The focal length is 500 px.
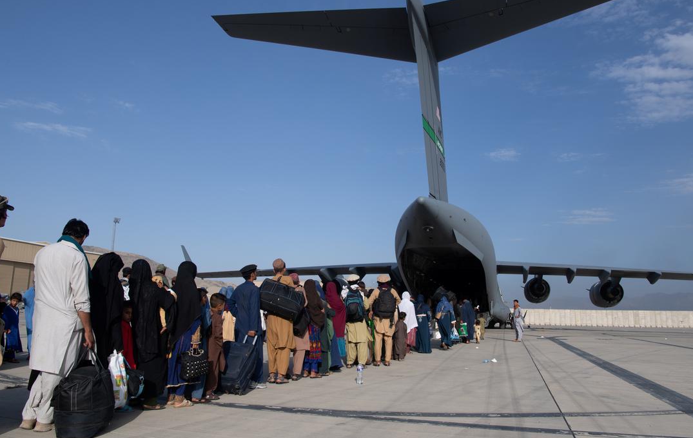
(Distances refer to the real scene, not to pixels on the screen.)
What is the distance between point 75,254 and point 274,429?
2.04 meters

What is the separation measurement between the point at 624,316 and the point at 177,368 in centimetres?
3098

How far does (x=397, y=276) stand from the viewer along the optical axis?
1771 centimetres

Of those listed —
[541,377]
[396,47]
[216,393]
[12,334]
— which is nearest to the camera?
[216,393]

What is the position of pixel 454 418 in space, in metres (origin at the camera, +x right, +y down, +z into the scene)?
(0.91, 1.69, 4.19)

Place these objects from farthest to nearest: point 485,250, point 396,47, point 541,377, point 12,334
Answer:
point 485,250 → point 396,47 → point 12,334 → point 541,377

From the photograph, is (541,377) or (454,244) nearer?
(541,377)

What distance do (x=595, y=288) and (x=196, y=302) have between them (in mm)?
18799

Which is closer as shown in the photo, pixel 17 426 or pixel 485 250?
pixel 17 426

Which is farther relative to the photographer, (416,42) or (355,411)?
(416,42)

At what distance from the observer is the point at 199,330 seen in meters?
5.02

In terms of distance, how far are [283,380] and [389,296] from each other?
107 inches

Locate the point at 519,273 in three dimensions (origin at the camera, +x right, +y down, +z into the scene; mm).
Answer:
(6845, 2166, 19528)

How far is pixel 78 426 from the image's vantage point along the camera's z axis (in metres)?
3.52

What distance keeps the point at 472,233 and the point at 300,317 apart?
7.08m

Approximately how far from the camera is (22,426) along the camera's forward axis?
3.78m

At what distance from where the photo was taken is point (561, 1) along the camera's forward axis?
8.39 m

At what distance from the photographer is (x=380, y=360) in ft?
28.7

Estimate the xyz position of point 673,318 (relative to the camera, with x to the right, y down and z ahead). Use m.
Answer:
(19.45, 5.94, 29.12)

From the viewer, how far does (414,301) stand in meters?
12.4

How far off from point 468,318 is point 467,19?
7.98 m

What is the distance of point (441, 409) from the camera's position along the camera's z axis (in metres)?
4.57

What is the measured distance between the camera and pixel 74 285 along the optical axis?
12.5 ft
